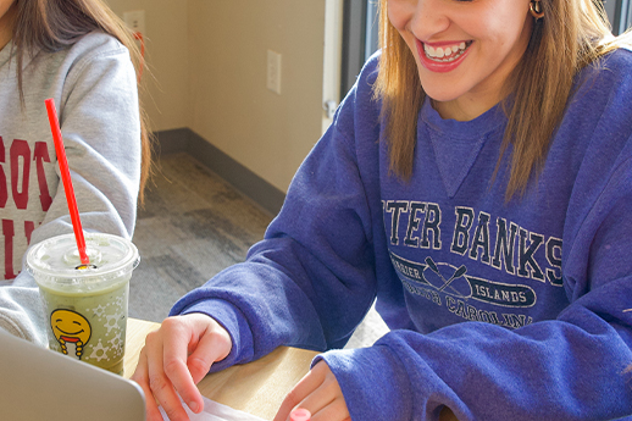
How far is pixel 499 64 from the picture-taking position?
1196 mm

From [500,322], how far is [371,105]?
1.06 ft

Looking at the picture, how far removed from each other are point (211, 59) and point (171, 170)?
0.42m

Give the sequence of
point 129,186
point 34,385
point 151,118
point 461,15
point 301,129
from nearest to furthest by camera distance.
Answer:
point 34,385, point 461,15, point 129,186, point 301,129, point 151,118

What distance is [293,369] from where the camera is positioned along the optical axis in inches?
41.7

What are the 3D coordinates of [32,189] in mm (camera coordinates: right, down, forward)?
(-404, -29, 1454)

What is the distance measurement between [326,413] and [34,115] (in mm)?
777

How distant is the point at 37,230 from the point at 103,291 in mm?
380

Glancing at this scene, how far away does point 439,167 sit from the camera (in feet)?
4.08

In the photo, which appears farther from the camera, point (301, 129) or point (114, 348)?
point (301, 129)

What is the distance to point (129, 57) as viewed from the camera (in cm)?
154

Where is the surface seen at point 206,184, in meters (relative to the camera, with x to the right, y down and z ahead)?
(-0.37, -0.09, 3.49)

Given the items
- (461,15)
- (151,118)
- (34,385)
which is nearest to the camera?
(34,385)

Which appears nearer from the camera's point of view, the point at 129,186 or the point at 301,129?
the point at 129,186

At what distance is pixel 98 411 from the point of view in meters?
0.59

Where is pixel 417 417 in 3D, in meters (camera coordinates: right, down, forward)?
(0.09, 0.19, 0.91)

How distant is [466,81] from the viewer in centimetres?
118

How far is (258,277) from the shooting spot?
1.15 meters

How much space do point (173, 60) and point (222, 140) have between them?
0.36m

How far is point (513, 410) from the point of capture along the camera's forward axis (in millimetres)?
922

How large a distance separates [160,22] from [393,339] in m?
2.78

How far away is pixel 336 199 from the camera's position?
126cm

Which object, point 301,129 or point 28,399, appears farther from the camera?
point 301,129
